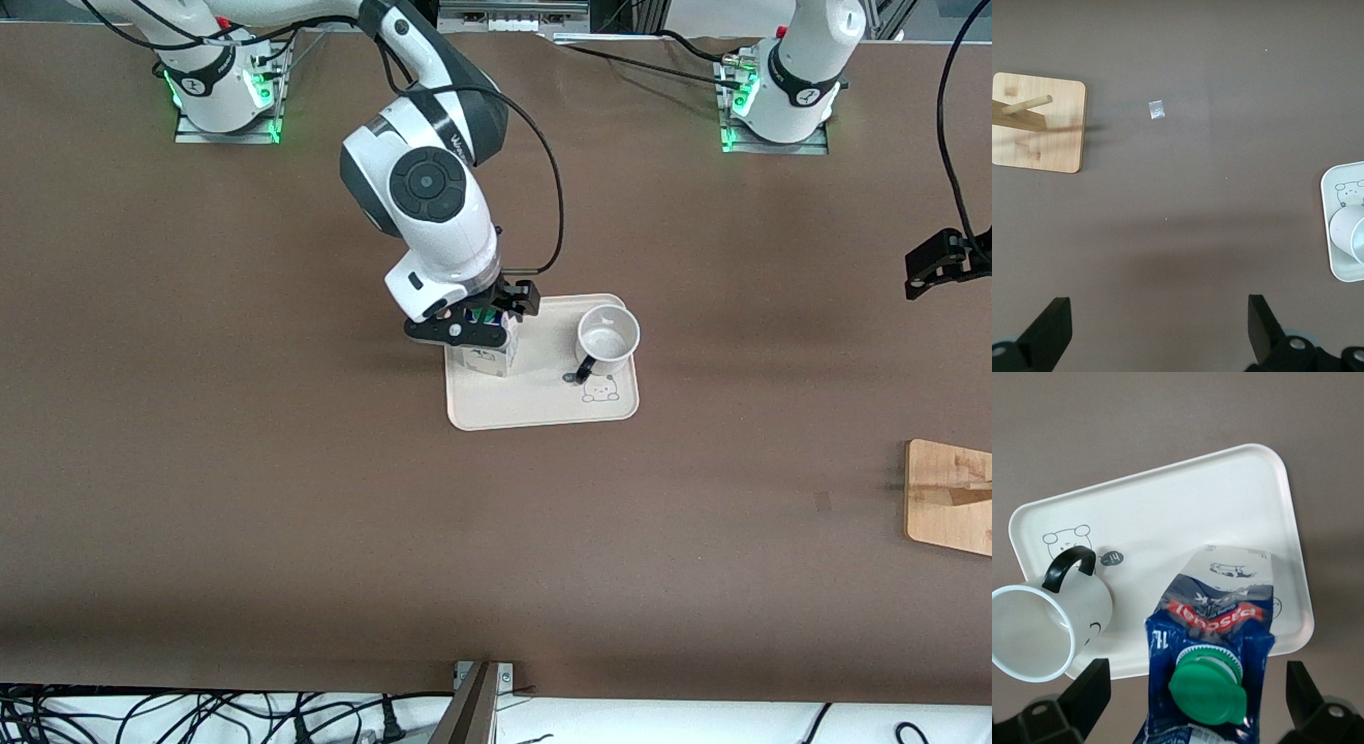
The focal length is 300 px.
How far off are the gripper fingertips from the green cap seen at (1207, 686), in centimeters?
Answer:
About 3.9 centimetres
